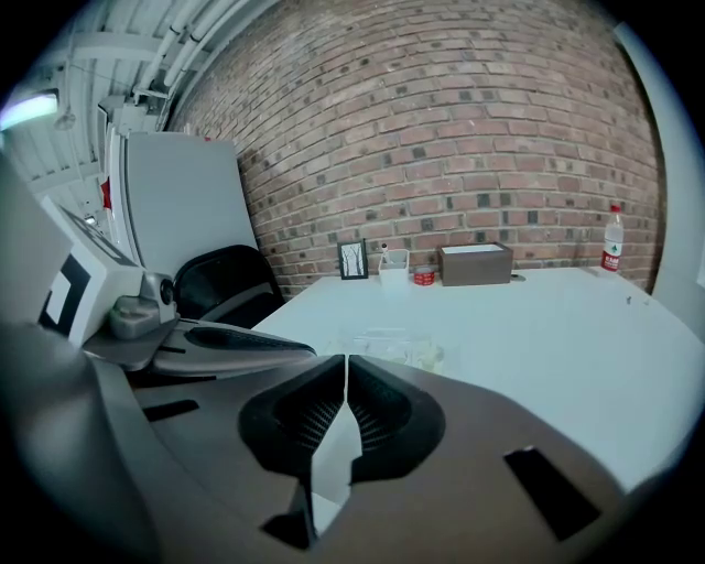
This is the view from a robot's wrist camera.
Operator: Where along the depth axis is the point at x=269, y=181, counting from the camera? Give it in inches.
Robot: approximately 26.3 inches
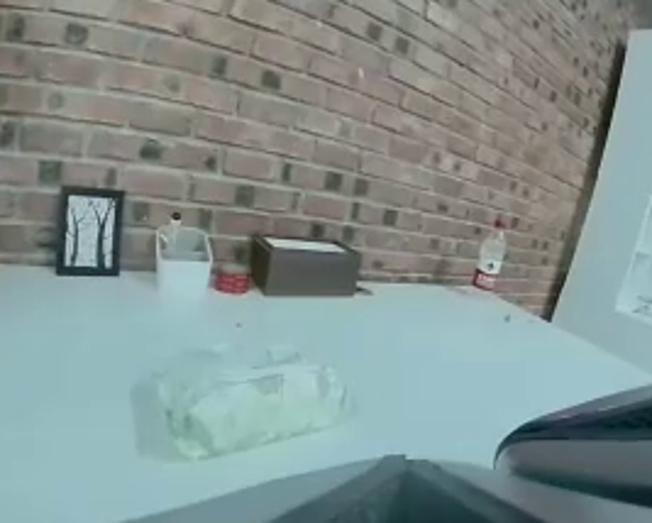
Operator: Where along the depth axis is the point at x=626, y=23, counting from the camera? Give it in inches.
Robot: approximately 44.6 inches
